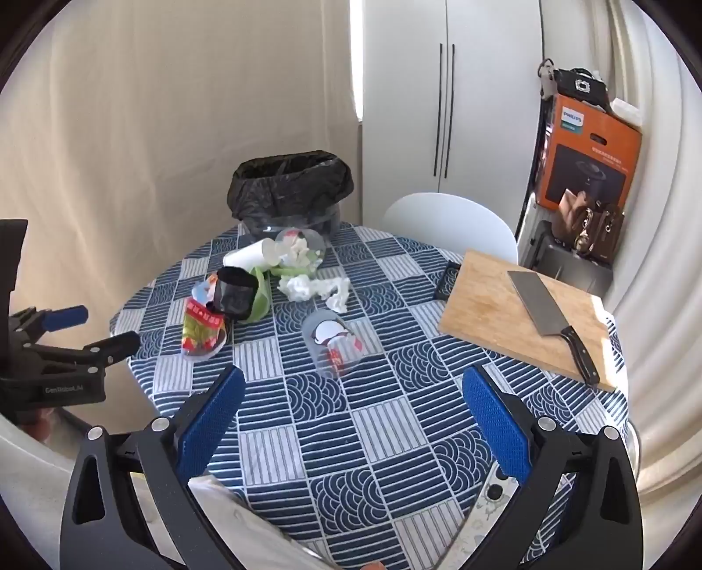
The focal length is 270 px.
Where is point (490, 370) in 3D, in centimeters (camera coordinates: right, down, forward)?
(20.4, 11.5, 34.3)

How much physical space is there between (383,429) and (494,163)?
138.7 centimetres

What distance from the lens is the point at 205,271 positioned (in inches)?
21.65

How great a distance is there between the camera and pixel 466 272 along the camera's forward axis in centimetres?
49.0

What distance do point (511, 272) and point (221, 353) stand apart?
55.9 cm

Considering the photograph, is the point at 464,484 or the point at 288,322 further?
the point at 288,322

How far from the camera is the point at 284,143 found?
98.0 centimetres

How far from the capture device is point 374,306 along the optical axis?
0.45m

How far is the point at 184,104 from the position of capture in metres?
0.55

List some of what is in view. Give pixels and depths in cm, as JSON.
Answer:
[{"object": "tablecloth", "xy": [372, 439], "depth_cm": 28.4}, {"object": "green bowl", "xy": [263, 298], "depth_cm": 41.5}, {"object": "white chair", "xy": [448, 223], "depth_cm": 67.4}, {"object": "black bag", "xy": [291, 188], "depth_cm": 45.7}, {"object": "cleaver", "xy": [551, 320], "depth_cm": 37.4}, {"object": "red-green wrapper cup", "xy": [202, 331], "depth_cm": 38.2}]

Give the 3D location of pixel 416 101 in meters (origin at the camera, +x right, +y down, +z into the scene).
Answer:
(0.356, -1.018, 1.151)

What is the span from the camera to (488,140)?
3.583 ft

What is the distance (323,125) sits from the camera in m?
1.13

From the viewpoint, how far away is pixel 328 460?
263 millimetres

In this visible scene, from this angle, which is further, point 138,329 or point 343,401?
point 138,329

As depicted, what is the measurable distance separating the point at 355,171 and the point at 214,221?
99.5 cm

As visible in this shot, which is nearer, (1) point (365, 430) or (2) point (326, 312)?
(1) point (365, 430)

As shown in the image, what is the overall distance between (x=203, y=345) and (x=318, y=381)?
0.19 metres
